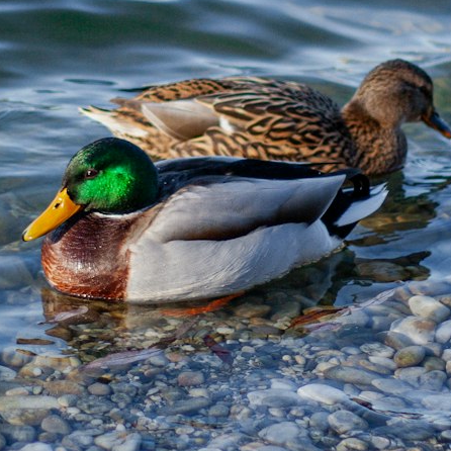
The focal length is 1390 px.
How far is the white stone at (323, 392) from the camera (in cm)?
499.2
